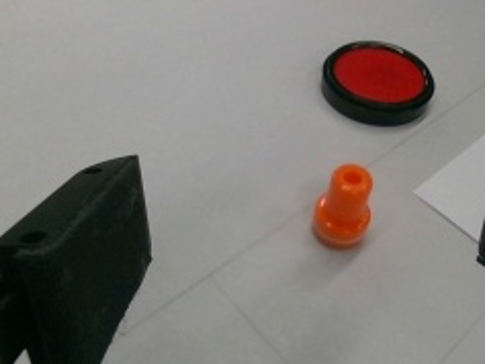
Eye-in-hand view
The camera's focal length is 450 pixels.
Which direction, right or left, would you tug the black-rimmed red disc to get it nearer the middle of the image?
left
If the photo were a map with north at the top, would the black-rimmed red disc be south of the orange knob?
no
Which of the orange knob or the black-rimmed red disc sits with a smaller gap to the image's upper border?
the black-rimmed red disc
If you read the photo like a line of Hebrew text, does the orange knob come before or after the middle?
before
